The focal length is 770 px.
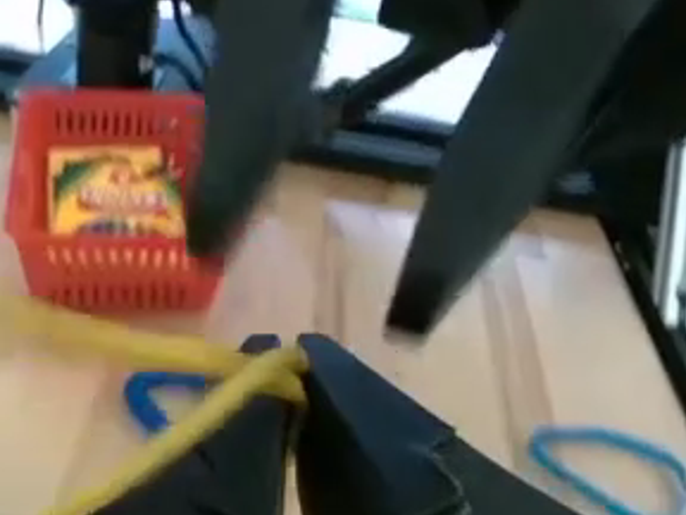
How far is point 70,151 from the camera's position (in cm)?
45.4

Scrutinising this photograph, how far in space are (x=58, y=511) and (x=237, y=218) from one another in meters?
0.252

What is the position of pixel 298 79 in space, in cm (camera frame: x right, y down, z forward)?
(-0.5, -2.0, 8.8)

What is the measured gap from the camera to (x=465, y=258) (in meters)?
0.074

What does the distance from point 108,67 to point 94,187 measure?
110mm

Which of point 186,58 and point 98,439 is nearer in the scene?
point 98,439

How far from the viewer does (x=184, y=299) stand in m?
0.388

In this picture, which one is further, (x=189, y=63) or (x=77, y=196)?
(x=189, y=63)

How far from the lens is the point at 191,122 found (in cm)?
47.9

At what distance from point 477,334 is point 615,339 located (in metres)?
0.081

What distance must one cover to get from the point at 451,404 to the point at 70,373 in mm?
182

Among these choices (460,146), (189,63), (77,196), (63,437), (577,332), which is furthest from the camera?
(189,63)

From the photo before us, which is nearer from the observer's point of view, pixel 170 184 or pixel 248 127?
pixel 248 127

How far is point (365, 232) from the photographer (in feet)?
1.620

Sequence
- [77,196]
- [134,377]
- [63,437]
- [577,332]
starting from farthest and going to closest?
1. [577,332]
2. [77,196]
3. [134,377]
4. [63,437]

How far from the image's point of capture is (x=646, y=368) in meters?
0.443

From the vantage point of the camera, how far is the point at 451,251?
2.89 inches

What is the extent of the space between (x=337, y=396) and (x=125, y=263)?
295mm

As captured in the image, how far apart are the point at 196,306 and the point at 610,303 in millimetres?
249

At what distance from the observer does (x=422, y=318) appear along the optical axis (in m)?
0.076

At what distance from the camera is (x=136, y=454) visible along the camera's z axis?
317 mm

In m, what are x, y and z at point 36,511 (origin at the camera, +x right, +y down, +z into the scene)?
(-0.118, 0.099, 0.285)

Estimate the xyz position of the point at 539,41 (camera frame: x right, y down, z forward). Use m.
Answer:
(0.020, -0.022, 0.082)
